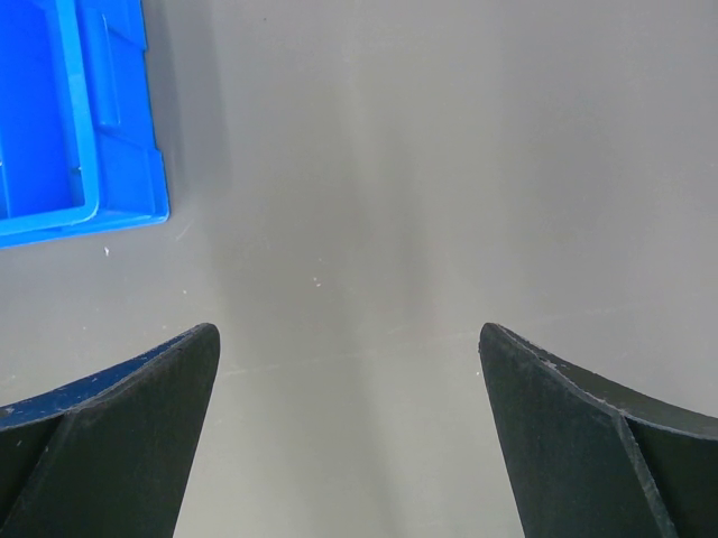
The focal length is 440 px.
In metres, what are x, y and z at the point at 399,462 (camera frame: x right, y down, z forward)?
(0.031, 0.142, 0.328)

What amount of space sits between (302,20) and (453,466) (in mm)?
349

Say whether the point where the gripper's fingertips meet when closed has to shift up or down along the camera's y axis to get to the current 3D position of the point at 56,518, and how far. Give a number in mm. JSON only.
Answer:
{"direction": "down", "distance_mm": 20}

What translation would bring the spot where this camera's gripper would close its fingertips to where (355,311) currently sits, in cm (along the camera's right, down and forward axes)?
(0.1, 0.8, 17.9)

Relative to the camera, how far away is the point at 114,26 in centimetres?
31.0

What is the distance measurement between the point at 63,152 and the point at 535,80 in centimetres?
36.9

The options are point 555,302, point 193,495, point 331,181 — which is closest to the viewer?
point 555,302

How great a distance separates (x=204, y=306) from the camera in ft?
1.144

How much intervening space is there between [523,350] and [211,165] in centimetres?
29.7

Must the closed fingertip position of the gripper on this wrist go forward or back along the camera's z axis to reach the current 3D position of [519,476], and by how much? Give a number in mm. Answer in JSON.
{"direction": "back", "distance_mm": 36}

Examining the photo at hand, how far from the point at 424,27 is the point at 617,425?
31.3cm

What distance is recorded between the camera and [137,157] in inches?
12.40

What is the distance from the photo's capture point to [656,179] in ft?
0.950

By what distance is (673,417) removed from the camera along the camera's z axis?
0.232ft

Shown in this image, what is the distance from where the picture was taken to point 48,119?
345 millimetres

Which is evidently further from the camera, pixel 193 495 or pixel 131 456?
pixel 193 495

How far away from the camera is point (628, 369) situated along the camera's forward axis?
298 millimetres

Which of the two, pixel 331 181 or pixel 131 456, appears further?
pixel 331 181

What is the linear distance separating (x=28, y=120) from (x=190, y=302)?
18.1cm

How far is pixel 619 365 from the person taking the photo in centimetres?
29.8

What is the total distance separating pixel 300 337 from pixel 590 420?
27.3 centimetres

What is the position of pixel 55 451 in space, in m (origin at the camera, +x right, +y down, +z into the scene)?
(-0.049, 0.029, 0.070)

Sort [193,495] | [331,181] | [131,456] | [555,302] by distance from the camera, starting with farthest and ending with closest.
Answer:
1. [193,495]
2. [331,181]
3. [555,302]
4. [131,456]

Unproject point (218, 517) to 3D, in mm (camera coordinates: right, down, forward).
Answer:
(-115, 199, 355)

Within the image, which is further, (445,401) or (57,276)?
(57,276)

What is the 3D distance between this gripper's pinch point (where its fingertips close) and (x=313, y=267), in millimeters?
187

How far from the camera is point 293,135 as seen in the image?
330 mm
